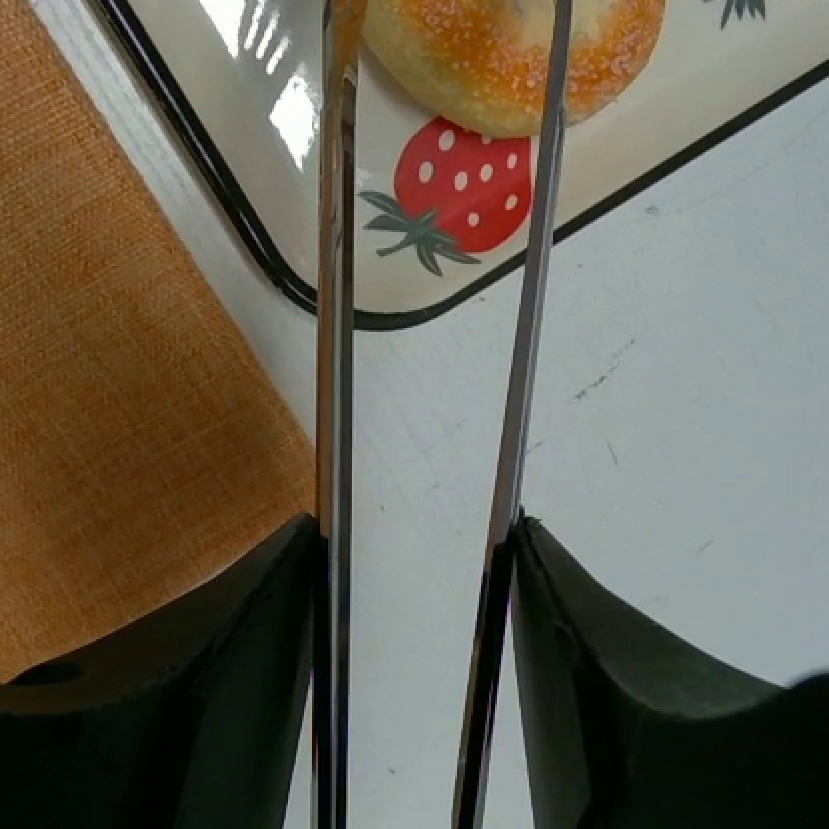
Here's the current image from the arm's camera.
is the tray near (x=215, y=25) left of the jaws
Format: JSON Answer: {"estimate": true}
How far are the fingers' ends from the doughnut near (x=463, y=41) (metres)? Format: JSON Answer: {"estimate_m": 0.142}
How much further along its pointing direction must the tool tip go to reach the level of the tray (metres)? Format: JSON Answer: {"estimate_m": 0.149}
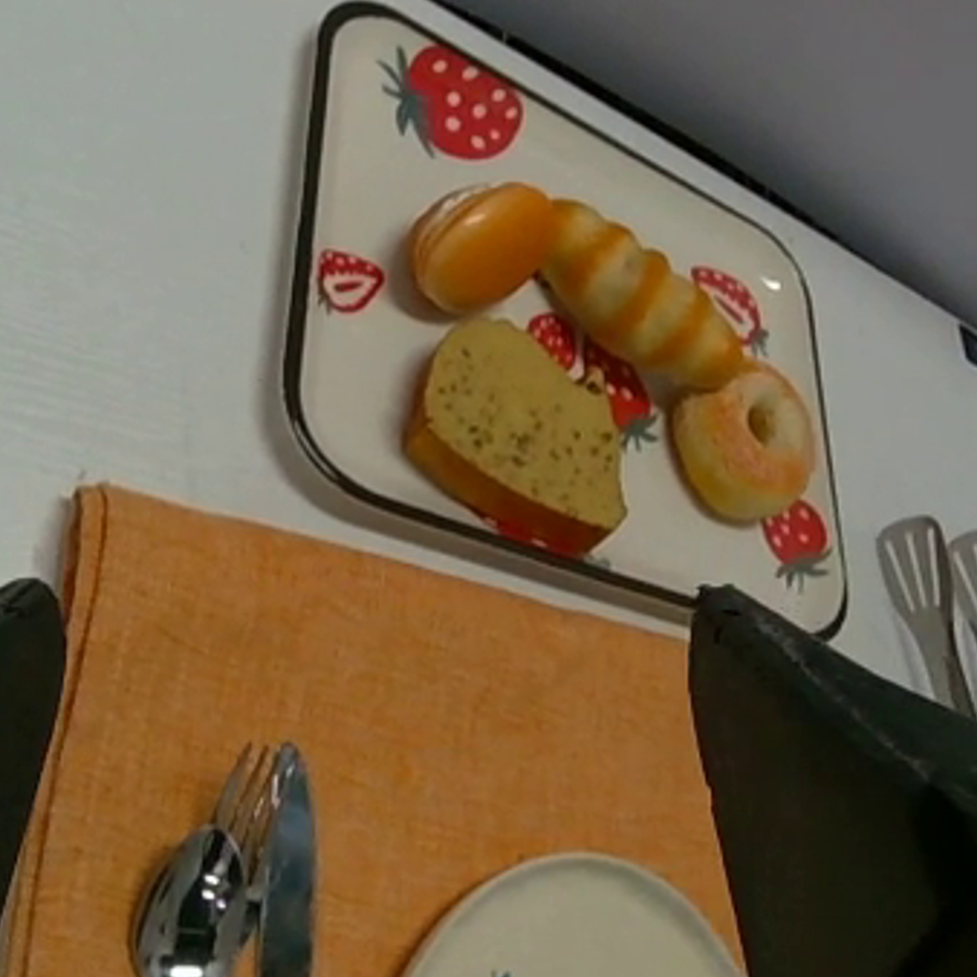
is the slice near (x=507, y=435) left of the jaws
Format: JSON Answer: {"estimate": false}
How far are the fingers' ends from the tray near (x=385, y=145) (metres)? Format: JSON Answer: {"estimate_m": 0.424}
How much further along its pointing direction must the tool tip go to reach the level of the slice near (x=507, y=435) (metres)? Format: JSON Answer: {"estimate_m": 0.241}
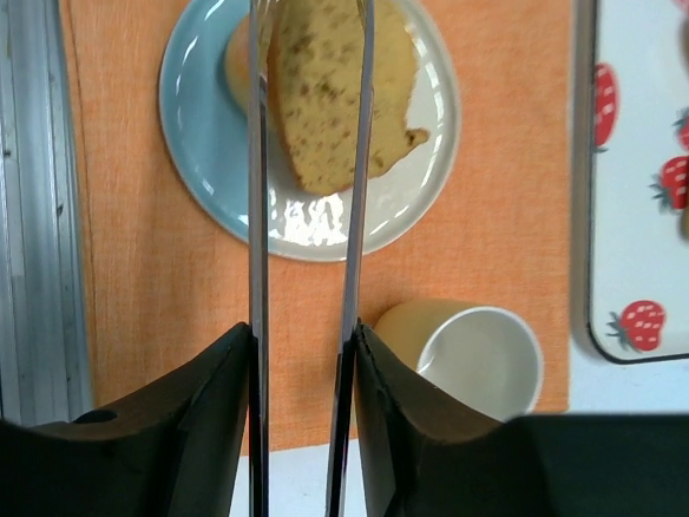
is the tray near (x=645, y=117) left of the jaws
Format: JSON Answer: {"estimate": false}
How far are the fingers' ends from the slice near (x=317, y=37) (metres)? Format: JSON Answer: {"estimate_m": 0.177}
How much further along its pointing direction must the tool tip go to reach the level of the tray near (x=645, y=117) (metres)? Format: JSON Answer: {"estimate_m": 0.283}
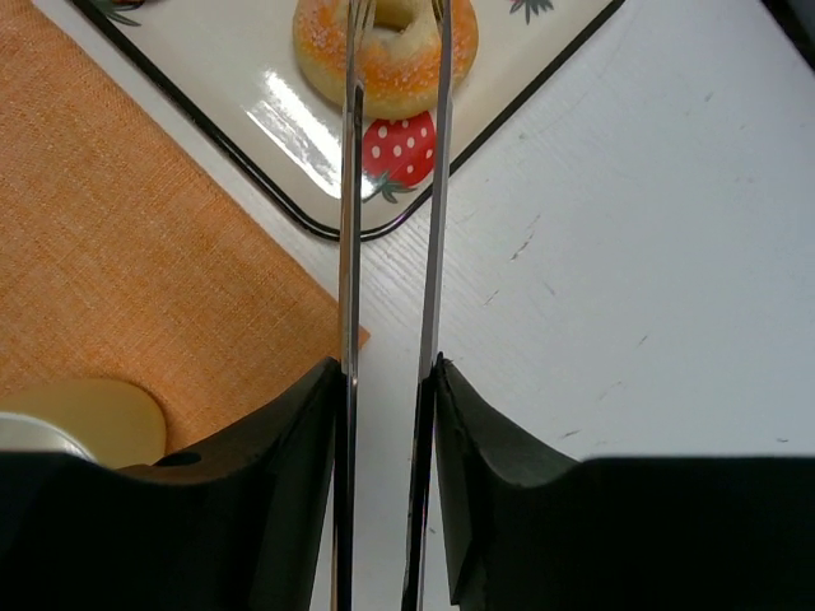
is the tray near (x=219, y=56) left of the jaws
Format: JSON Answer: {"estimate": true}
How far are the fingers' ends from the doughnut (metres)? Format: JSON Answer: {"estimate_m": 0.180}
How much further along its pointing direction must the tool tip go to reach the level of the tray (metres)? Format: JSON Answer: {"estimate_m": 0.202}
